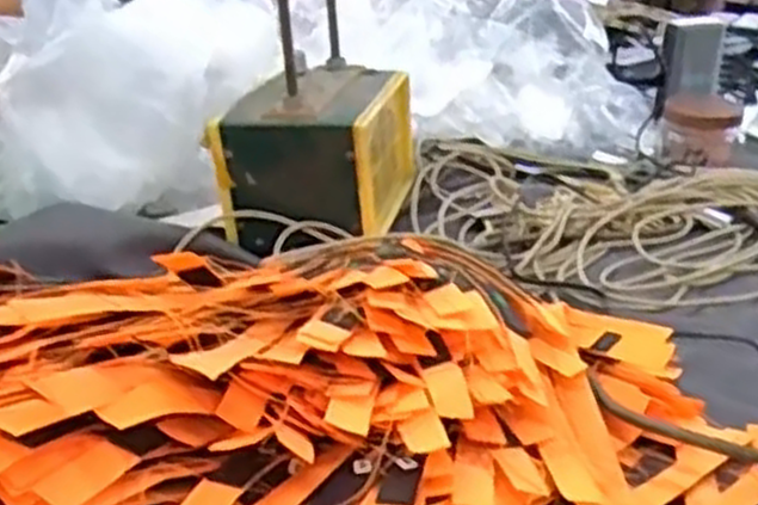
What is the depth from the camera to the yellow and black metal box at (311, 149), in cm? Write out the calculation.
Edges: (208, 147), (415, 147)
True span across the view ≈ 18.5 cm
Apparent span = 415 - 208 = 207 px
Focal length ≈ 950 px
Depth = focal length * true span / apparent span = 950 * 18.5 / 207 = 84.9 cm
